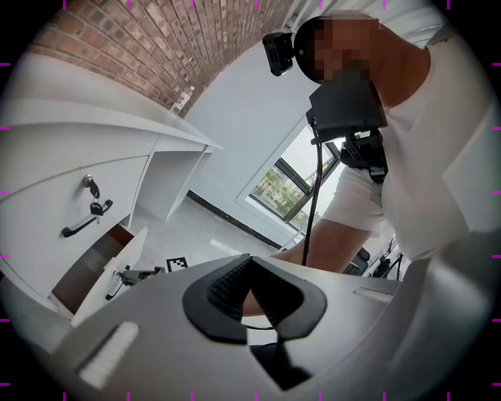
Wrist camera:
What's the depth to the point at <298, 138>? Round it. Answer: 161 cm
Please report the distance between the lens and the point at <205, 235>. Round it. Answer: 110 cm
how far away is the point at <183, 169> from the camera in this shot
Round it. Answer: 74 cm
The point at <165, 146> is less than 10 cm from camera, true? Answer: No
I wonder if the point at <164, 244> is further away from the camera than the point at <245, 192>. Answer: No
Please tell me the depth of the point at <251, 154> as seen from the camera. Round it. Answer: 133 cm
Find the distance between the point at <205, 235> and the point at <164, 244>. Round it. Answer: 43 cm
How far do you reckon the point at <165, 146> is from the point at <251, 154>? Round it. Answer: 118 cm
